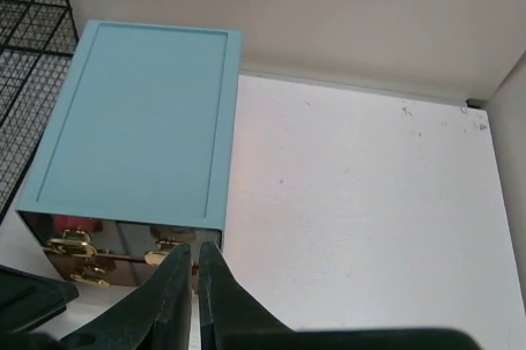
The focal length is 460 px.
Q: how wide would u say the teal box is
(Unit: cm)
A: approximately 16.0 centimeters
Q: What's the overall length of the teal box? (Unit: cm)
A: approximately 25.8 centimeters
